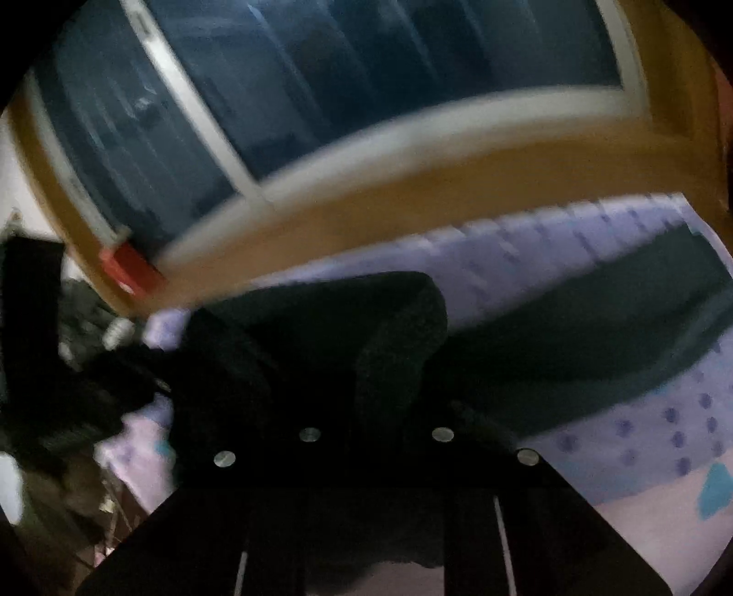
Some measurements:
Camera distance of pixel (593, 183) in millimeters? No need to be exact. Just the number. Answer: 224
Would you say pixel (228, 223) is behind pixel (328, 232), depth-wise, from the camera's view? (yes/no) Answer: Yes.
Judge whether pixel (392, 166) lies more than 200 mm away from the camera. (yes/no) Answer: Yes.
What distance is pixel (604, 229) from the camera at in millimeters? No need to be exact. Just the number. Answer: 216
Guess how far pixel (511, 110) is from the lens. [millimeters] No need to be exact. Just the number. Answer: 273
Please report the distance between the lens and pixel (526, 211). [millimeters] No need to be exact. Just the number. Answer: 277
